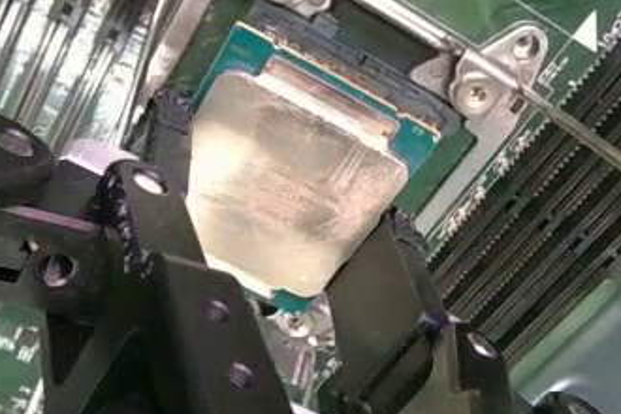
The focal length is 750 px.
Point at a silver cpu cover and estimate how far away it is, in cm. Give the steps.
Location: (298, 175)
Endpoints: (192, 134), (370, 229)
Size in pixels = √((370 − 192)² + (229 − 134)²) = 202 px
Real size ≈ 4.0 cm
Depth = focal length × real size ÷ size in pixels = 750 × 4.0 ÷ 202 = 14.9 cm
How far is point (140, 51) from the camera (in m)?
0.155
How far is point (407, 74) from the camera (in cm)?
15.5
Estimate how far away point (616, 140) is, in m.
0.163
